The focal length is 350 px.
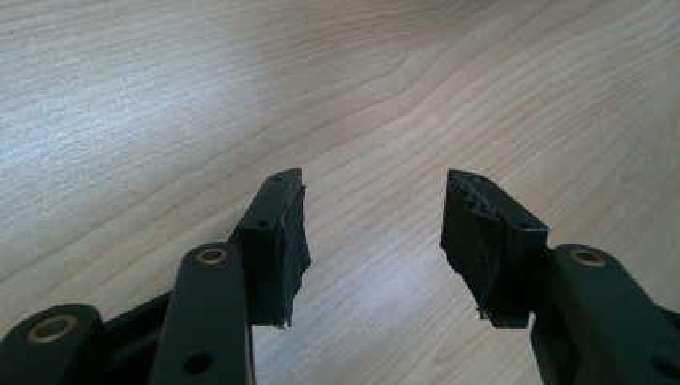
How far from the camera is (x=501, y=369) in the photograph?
180mm

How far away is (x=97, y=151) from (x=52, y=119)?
0.014 metres

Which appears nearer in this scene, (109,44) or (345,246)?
(109,44)

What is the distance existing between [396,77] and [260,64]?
60 millimetres

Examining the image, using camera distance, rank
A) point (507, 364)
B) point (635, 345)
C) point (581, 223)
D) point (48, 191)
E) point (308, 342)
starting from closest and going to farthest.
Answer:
point (635, 345) → point (48, 191) → point (308, 342) → point (507, 364) → point (581, 223)

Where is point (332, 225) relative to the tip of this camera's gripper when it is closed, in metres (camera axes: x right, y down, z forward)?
(-0.013, 0.011, 0.027)

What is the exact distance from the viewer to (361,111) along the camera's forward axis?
0.144 meters

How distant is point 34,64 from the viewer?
0.097 m

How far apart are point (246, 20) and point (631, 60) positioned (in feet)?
0.866

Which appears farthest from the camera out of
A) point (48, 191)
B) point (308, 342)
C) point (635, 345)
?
point (308, 342)

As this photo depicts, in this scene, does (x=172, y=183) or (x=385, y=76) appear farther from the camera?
(x=385, y=76)

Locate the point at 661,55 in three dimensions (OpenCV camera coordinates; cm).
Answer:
(23.9, -10.2, 25.8)

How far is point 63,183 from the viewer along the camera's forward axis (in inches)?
3.95

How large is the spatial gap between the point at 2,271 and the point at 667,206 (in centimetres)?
37.9

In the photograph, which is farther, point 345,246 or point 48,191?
point 345,246

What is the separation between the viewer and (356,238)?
143 mm

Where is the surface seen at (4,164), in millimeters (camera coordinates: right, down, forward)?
(-92, -8, 95)

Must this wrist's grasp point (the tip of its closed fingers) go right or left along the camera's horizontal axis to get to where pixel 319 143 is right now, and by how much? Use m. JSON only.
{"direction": "left", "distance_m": 0.018}

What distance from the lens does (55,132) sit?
0.326 ft

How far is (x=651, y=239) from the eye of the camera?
0.822 feet

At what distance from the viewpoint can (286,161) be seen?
130 mm

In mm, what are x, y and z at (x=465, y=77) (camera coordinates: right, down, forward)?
(62, -57, 171)

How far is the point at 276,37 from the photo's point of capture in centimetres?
12.9

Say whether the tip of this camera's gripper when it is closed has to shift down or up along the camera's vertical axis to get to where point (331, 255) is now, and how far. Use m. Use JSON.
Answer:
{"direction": "down", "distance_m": 0.023}

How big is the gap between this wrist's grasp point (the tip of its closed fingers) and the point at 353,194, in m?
0.031

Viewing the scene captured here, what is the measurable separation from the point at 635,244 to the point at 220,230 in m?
0.277

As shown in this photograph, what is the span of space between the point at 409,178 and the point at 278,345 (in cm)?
8.7
